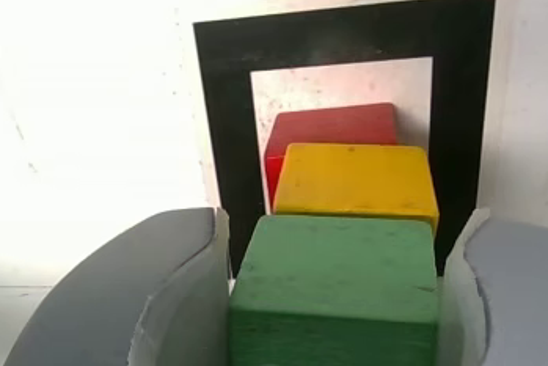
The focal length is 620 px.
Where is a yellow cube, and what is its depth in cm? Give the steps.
Pixel: (354, 183)
Endpoints: (282, 172), (433, 190)
Apparent size = √((433 − 282)² + (190 − 172)²) = 152 px
Actual size ≈ 4.0 cm
Distance from the camera = focal length × actual size ÷ apparent size = 620 × 4.0 ÷ 152 = 16.3 cm
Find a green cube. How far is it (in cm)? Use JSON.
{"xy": [335, 327], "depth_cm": 11.2}
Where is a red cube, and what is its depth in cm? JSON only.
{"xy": [324, 132], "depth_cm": 20.3}
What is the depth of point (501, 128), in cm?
21.1
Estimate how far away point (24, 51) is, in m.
0.226
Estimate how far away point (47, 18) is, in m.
0.218
